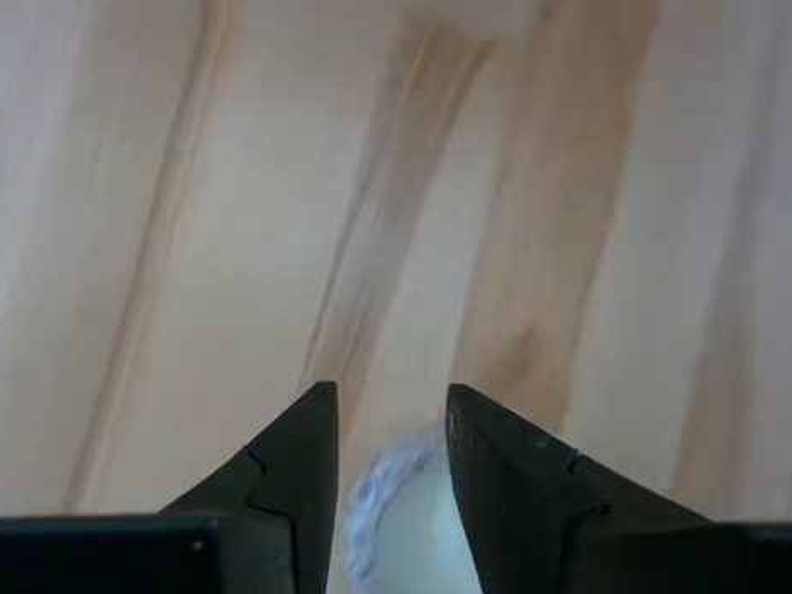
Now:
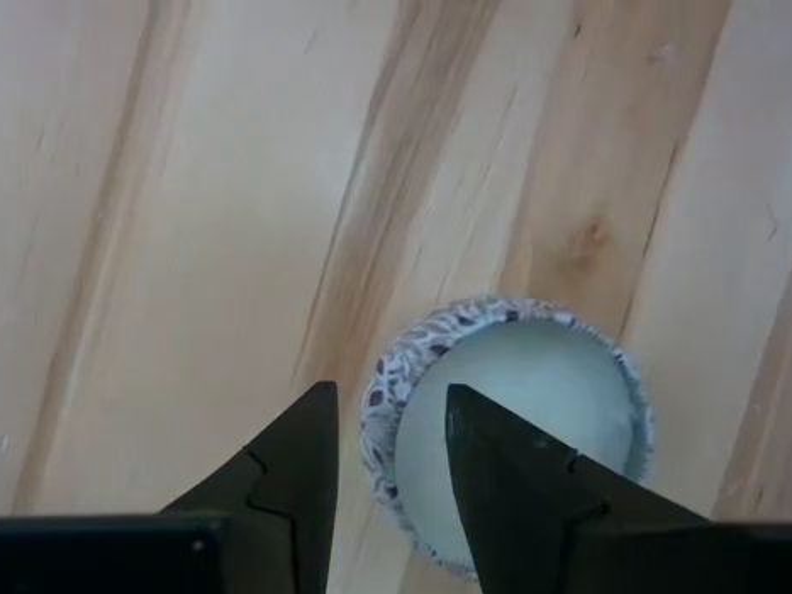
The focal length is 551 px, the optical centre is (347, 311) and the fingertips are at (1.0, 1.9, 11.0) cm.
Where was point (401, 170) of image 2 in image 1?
[369, 286]
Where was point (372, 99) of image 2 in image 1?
[345, 223]
